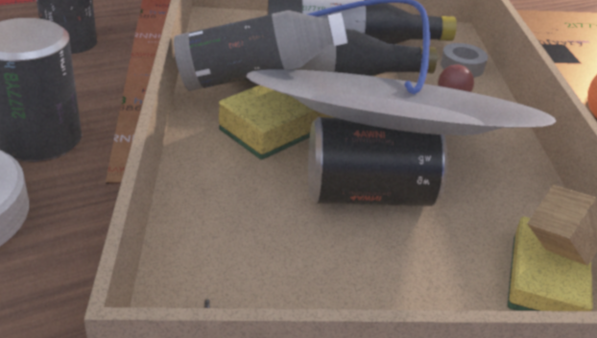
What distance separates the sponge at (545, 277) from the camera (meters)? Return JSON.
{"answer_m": 0.508}
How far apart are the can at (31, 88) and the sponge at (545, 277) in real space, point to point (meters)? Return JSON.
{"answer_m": 0.440}
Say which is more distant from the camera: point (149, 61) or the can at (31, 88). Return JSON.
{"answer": "point (149, 61)"}
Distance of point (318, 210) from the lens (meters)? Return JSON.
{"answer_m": 0.589}
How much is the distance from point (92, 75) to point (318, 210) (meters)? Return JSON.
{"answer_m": 0.323}
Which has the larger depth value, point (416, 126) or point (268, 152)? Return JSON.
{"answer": "point (268, 152)"}
